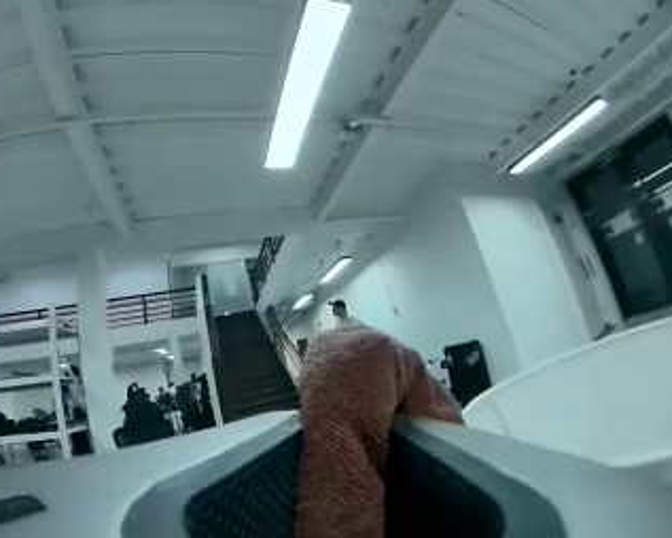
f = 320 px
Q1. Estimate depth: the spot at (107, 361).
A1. 95.1 in.

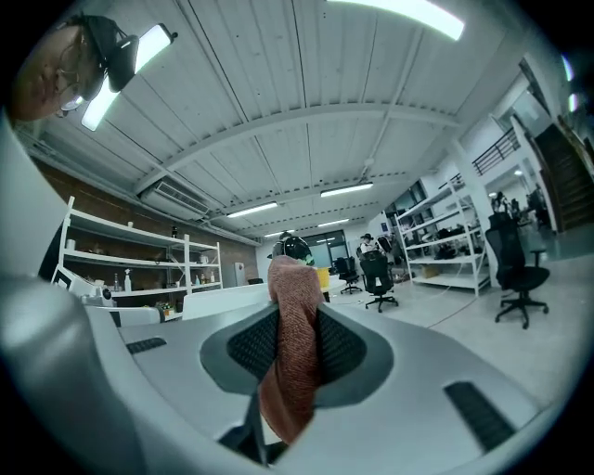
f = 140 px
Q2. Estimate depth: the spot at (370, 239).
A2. 143.0 in.

